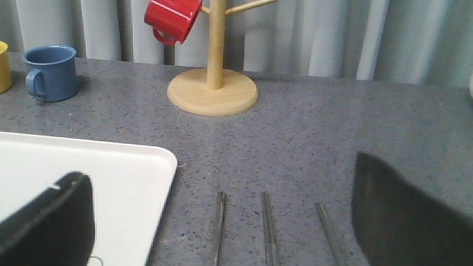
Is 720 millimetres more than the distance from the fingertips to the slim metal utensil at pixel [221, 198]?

Yes.

